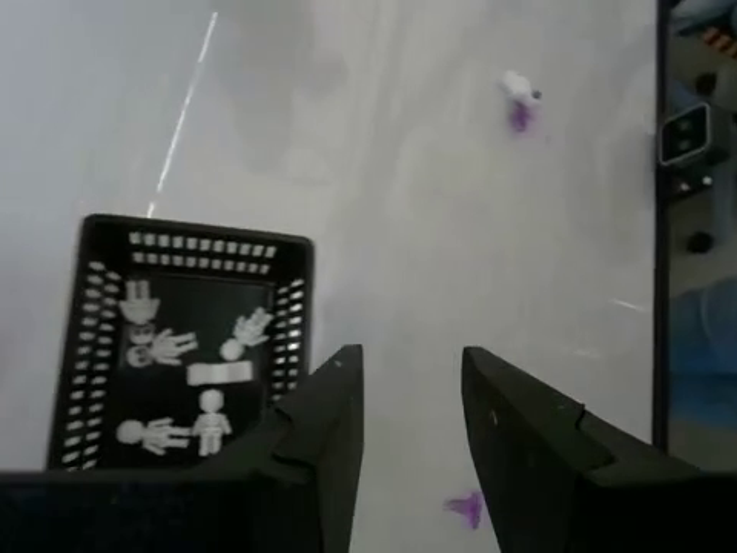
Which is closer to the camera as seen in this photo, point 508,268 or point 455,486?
point 455,486

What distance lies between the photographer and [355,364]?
95 mm

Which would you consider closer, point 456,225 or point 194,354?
point 194,354

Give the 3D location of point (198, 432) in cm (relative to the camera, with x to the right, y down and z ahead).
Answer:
(-9.1, 8.4, 26.6)

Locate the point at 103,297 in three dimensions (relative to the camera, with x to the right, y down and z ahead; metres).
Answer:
(-0.132, 0.010, 0.247)

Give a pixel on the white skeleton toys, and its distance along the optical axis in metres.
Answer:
(211, 423), 0.268 metres

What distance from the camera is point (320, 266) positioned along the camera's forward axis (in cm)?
31.8

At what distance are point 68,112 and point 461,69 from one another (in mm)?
272

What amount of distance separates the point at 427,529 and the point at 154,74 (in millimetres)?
330

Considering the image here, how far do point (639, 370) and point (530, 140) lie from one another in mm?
199

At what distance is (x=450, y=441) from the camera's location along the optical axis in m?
0.323

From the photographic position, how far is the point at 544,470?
0.218 ft

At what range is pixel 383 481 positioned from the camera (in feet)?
0.997

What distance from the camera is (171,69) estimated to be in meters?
0.312

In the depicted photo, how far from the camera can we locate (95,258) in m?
0.238

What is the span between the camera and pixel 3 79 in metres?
0.281

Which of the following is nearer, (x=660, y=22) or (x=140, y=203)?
(x=140, y=203)

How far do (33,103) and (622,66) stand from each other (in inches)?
17.95
